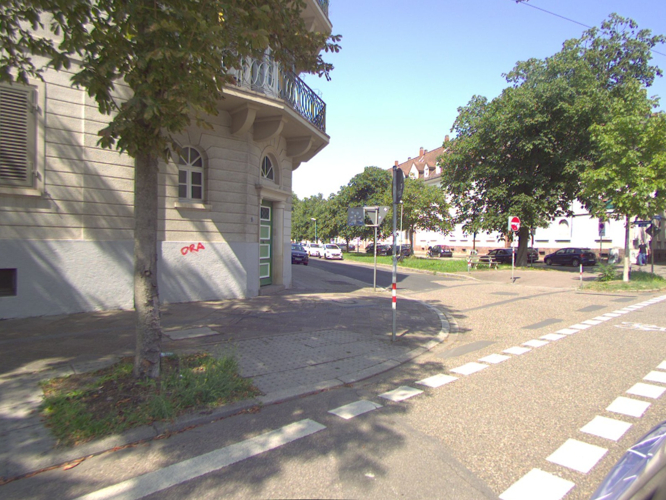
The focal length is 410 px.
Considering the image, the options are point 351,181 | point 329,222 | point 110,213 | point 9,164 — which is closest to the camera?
point 9,164

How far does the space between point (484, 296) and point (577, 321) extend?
166 inches

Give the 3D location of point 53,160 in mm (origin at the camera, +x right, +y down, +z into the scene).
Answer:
(-4897, -1511, 6941)

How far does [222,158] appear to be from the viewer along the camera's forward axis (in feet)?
30.9

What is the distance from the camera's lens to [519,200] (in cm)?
2544

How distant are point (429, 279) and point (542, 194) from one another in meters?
12.1

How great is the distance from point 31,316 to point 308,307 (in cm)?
528

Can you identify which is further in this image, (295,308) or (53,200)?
(295,308)

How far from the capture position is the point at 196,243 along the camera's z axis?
9.03 meters

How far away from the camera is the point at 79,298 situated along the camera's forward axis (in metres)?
7.24

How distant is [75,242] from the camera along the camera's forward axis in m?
7.21

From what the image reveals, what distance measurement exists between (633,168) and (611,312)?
9402mm

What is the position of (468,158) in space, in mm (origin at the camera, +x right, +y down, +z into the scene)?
(8946, -5839, 27815)

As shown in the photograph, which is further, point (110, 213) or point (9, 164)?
point (110, 213)

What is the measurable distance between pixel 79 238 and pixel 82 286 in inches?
33.3

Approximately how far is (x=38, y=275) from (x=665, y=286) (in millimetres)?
19694

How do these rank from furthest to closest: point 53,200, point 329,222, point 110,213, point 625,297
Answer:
1. point 329,222
2. point 625,297
3. point 110,213
4. point 53,200

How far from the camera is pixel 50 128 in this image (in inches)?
272

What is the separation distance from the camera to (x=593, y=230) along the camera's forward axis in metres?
35.6

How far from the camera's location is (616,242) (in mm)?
33608

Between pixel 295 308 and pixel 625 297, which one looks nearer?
pixel 295 308

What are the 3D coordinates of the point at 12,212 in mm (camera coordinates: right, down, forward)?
(-5338, -597, 6583)

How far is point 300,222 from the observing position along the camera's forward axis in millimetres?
66461
